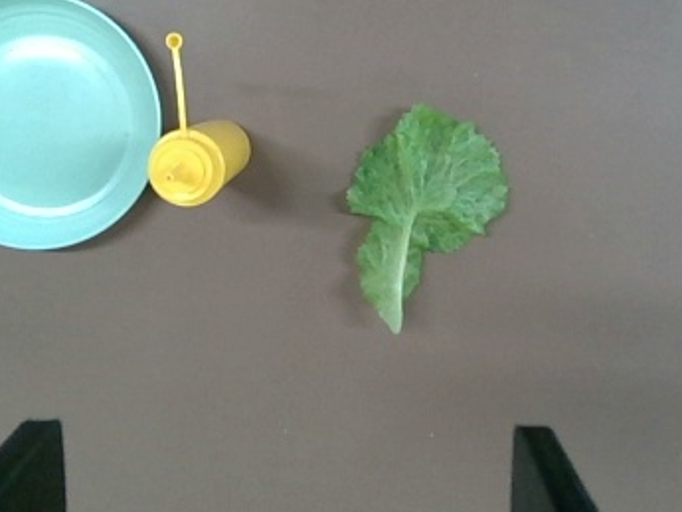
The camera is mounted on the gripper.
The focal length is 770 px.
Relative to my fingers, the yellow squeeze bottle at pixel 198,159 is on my left.
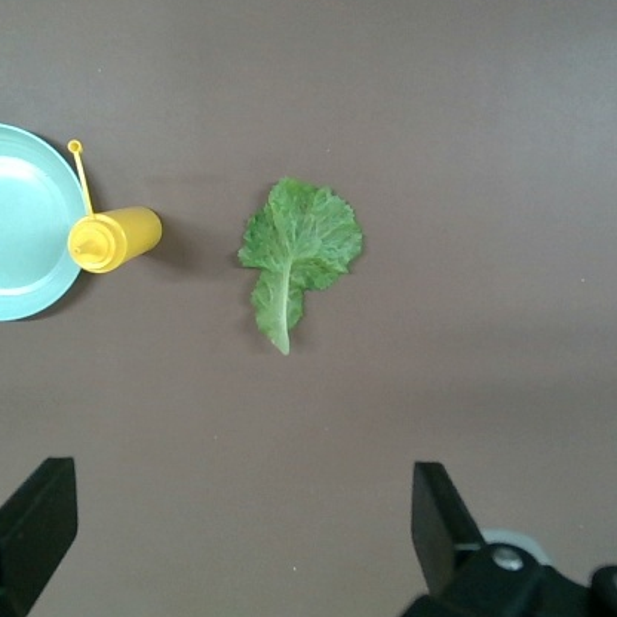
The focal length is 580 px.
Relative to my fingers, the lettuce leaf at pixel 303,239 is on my right.
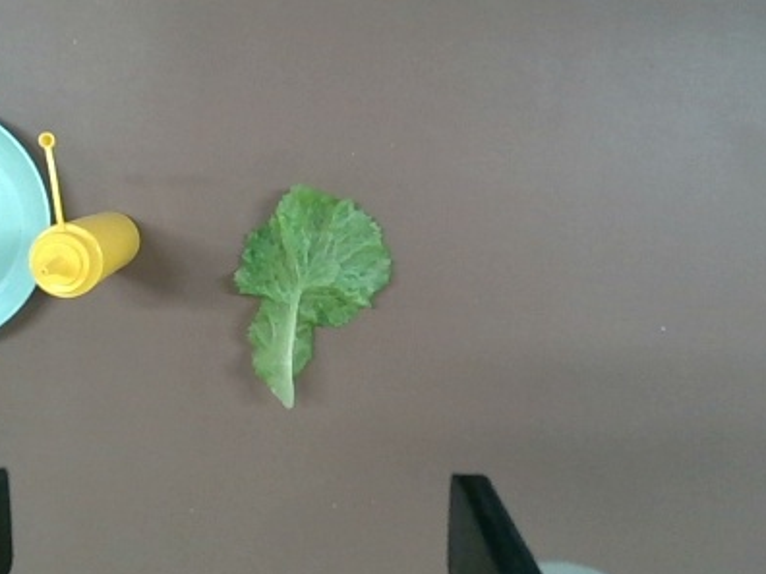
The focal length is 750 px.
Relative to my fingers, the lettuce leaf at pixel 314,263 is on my right.
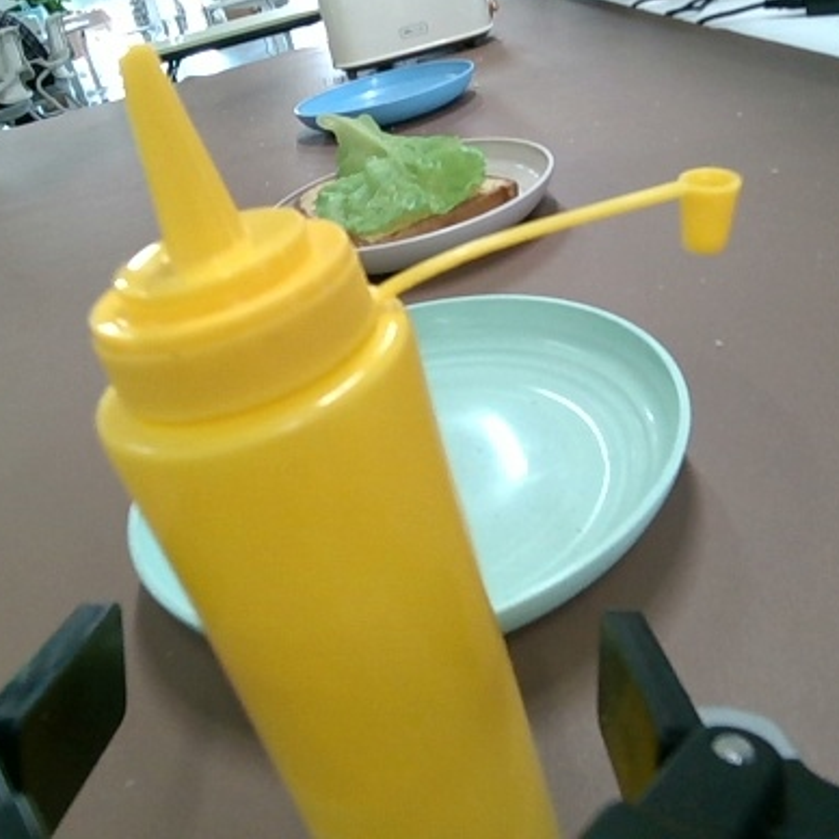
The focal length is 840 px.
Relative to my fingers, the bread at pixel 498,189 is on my right.
